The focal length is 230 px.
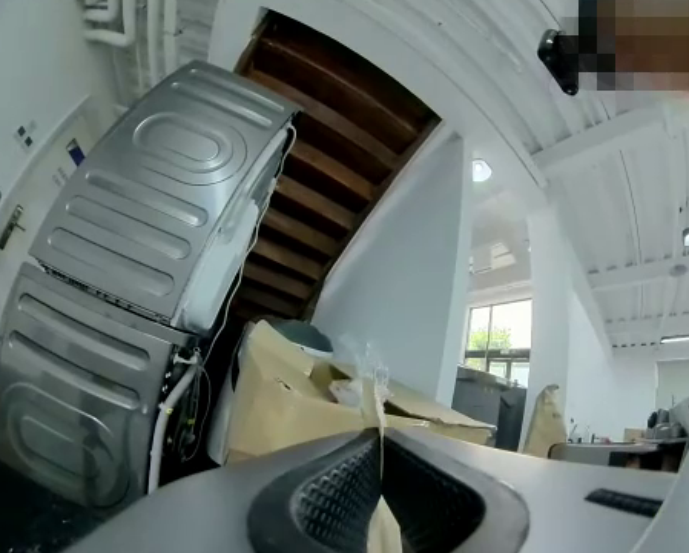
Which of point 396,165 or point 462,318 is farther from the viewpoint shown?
point 396,165

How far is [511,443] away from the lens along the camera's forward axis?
3.343 feet

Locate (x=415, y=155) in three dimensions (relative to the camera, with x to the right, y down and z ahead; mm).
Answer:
(479, -874, 1558)

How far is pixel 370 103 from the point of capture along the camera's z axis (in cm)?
133.7

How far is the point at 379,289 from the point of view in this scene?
4.632 ft

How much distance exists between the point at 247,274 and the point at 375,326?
132.3cm

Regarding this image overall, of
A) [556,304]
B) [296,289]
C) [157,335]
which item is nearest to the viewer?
[157,335]

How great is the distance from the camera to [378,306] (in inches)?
52.57

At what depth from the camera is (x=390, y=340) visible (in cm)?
107.6

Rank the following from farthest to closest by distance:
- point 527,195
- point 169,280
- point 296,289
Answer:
point 296,289 > point 527,195 > point 169,280

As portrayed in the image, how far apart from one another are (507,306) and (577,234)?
3.852ft

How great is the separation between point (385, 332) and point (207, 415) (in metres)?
1.06

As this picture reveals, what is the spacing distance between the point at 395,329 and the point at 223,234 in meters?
0.83

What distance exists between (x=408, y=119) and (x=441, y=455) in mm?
1815

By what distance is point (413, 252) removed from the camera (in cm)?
125.7

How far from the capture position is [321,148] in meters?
1.59

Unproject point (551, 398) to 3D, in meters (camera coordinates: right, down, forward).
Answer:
(0.208, 0.116, 0.157)

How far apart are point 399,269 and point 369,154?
847 millimetres

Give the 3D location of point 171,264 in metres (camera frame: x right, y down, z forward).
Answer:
(-0.416, -0.041, 0.505)

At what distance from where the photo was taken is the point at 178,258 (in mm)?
518

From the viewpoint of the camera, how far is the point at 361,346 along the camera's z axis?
0.54m

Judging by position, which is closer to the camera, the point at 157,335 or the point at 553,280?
the point at 157,335
